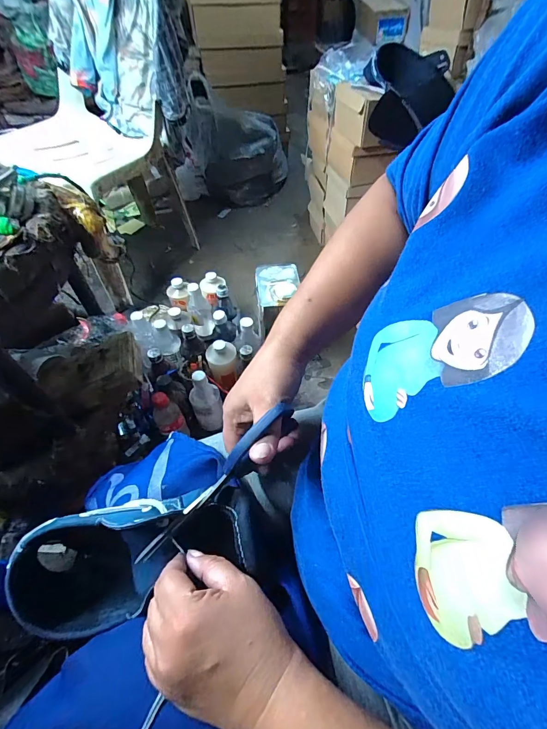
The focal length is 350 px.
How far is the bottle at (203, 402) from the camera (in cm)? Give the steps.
Edge pixels: (197, 370), (214, 433)
Actual size ~ 15.2 cm
Size in pixels = sqrt((214 - 197)**2 + (433 - 370)**2) = 65 px
Depth = focal length * actual size / size in pixels = 350 * 15.2 / 65 = 81.8 cm
